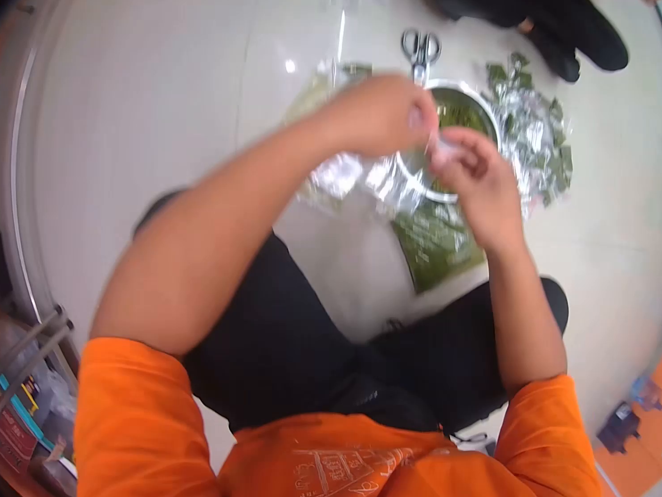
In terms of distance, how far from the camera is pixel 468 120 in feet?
1.54

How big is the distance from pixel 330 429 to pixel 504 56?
0.82 m

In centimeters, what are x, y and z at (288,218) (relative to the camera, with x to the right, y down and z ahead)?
(-8.6, -6.1, 54.8)

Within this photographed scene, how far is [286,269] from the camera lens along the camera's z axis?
1.081 ft

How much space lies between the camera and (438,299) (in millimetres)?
618

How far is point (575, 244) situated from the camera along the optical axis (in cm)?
59.6

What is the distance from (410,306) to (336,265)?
0.21 m

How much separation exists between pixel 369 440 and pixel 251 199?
300 millimetres

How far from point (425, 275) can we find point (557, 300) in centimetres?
29.0

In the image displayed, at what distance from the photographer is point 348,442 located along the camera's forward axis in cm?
27.3

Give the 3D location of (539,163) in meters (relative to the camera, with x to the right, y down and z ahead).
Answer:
(0.493, -0.209, 0.497)

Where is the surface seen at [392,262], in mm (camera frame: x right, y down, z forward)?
(133, 29, 587)

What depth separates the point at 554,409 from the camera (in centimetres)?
18.9

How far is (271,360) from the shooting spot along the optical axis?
330 mm

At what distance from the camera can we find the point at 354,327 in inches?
25.69

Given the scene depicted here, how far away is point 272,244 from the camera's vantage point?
0.33 meters
